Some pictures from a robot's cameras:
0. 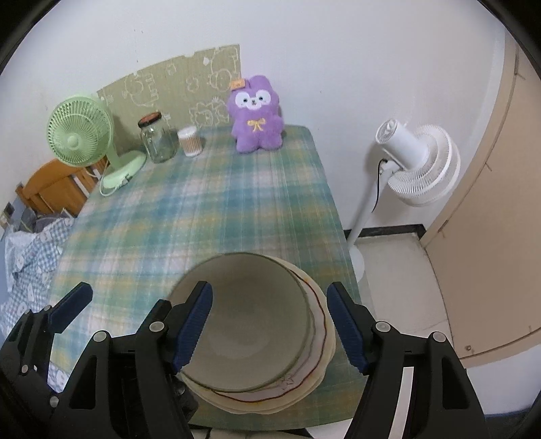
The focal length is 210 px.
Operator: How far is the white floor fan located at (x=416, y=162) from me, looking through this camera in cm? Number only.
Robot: 47.3
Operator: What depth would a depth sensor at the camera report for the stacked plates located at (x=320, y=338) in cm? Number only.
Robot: 20.5
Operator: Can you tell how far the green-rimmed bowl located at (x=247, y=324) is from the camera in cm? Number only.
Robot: 15.8
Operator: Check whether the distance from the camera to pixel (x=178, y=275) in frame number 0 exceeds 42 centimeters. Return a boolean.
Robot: false
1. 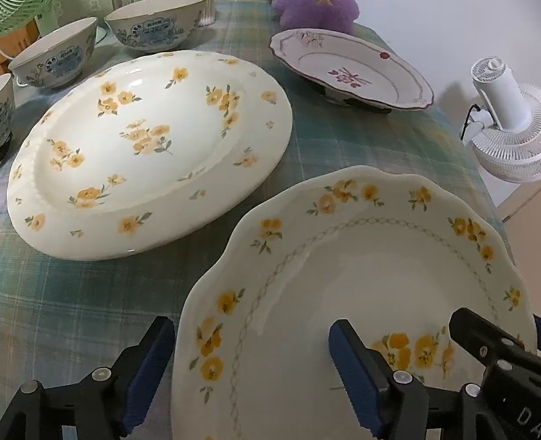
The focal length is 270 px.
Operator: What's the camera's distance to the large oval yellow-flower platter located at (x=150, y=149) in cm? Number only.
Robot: 17.0
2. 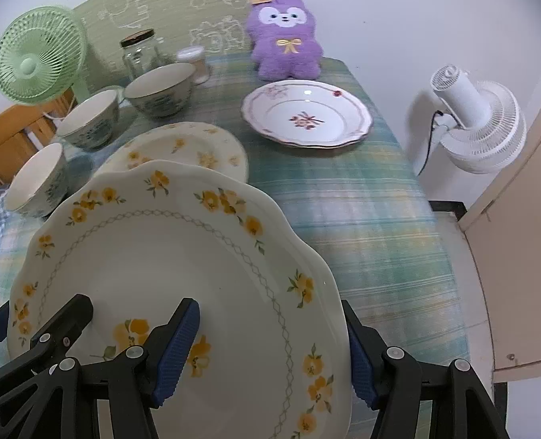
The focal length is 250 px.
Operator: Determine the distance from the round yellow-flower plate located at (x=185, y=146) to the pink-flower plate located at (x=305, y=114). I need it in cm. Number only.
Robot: 17.8
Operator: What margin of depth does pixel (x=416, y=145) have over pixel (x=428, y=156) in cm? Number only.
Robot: 18.1
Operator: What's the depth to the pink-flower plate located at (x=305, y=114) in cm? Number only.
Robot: 33.9
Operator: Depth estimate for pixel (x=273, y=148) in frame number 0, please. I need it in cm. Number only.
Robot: 50.1
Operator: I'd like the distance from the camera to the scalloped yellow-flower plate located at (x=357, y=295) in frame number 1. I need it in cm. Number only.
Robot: 13.1
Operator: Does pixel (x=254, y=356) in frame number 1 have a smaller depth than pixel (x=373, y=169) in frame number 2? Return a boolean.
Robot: true
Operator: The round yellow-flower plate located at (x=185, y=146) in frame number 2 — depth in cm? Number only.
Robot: 28.4
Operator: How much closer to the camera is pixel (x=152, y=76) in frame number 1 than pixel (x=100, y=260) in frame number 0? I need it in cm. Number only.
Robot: 14.6
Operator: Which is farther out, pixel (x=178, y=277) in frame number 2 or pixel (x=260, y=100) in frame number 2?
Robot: pixel (x=260, y=100) in frame number 2
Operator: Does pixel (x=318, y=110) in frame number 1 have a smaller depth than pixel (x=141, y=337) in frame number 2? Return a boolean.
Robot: false
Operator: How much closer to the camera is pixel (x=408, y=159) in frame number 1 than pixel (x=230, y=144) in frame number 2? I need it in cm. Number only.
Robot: 5.8
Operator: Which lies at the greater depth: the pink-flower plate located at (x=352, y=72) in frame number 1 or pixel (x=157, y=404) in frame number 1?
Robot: pink-flower plate located at (x=352, y=72) in frame number 1
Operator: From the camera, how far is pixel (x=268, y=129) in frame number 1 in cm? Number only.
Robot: 14.8
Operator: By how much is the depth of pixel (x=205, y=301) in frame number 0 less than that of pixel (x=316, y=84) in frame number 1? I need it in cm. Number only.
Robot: 12.7
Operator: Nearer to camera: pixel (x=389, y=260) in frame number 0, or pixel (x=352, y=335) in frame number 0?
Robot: pixel (x=352, y=335) in frame number 0
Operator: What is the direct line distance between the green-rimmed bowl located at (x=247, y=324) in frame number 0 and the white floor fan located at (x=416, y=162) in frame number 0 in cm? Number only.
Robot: 61.4
